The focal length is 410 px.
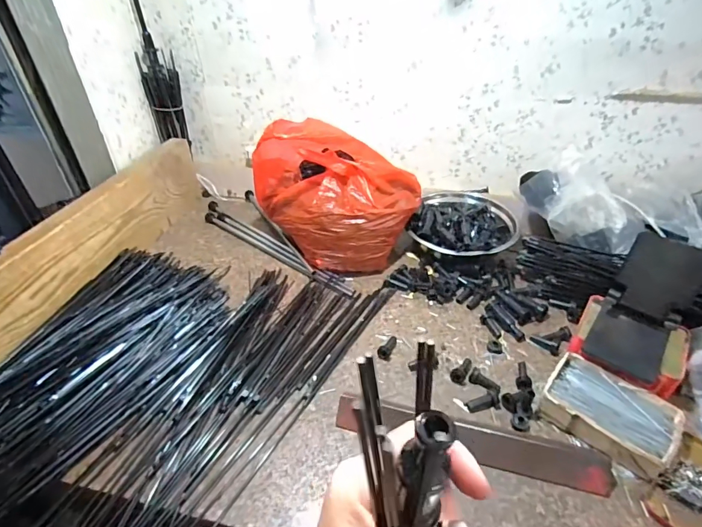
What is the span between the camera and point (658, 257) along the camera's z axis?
491mm

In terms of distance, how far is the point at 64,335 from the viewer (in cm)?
53.8

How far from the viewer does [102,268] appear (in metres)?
0.666

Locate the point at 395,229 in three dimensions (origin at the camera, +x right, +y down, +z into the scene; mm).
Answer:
(74, -56, 681)

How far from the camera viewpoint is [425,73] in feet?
2.393

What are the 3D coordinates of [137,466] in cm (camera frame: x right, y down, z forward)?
(-23.0, 21.8, 44.4)

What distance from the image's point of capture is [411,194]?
0.692 metres

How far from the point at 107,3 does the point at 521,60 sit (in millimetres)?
702

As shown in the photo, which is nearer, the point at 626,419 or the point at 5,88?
the point at 626,419

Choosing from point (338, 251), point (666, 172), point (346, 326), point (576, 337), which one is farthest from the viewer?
point (666, 172)

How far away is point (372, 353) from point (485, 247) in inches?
10.14

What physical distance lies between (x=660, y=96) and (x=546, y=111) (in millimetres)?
171

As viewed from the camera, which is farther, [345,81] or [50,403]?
[345,81]

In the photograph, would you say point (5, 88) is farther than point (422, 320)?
Yes

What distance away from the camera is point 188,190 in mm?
859

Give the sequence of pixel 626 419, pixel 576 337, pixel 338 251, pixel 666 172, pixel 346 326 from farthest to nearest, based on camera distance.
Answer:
pixel 666 172
pixel 338 251
pixel 346 326
pixel 576 337
pixel 626 419

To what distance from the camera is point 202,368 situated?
53.3 cm

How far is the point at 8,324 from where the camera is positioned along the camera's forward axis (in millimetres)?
517

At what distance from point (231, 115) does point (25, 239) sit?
44.6 centimetres

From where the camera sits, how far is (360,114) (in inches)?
31.37

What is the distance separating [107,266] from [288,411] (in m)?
0.395

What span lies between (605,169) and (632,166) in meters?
0.045

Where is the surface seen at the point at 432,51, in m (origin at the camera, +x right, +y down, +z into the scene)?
(0.140, -0.362, 0.706)
